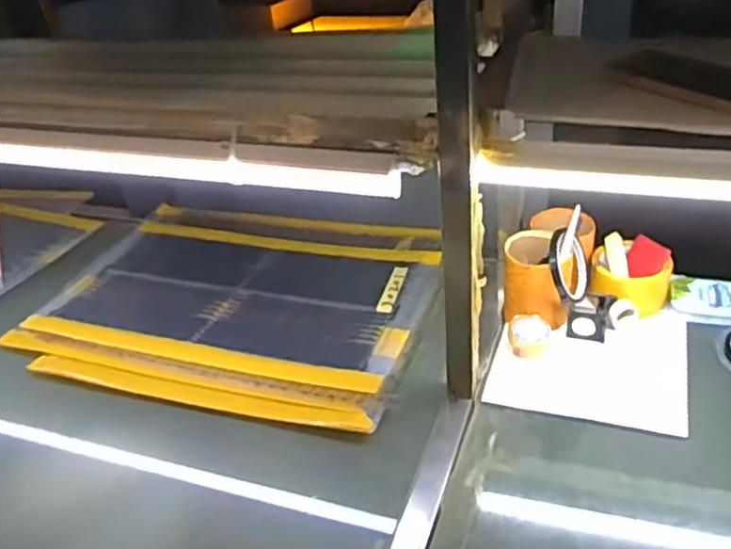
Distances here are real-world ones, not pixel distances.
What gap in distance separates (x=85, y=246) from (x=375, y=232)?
1.710 ft

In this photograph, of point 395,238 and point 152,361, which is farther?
point 395,238

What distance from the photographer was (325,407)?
75.6cm

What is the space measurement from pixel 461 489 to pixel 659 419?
234 millimetres

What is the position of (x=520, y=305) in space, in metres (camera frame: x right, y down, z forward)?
(0.197, 0.040, 0.845)

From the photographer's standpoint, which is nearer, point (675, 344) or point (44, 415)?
point (675, 344)

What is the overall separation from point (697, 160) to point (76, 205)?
43.93 inches

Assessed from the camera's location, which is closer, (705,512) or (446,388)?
(705,512)

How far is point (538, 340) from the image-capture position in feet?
2.614

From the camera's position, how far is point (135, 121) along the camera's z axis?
71.9 centimetres

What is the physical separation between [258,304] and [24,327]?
0.337m

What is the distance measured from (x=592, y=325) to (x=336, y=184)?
0.383 meters

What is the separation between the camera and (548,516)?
95.4cm

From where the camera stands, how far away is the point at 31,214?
128.1 cm

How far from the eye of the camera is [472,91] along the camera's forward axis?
561 mm

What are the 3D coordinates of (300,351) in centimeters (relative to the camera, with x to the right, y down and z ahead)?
(-8.6, 10.2, 88.4)

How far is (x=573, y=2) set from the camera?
1588 millimetres

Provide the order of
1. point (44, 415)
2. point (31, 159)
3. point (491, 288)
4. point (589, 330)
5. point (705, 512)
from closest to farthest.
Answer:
1. point (705, 512)
2. point (31, 159)
3. point (589, 330)
4. point (491, 288)
5. point (44, 415)

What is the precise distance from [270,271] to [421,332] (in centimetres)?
28.6

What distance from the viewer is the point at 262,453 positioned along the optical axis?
1147mm

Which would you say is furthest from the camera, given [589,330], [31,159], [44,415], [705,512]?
[44,415]

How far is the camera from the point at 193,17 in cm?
152.6

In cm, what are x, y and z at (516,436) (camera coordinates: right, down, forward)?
(16.5, 17.7, 72.2)
